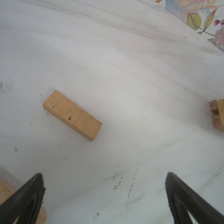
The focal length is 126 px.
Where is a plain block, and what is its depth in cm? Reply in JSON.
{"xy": [72, 115], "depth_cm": 16.1}
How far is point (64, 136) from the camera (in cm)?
16.2
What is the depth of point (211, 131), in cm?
28.0
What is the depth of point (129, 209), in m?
0.161
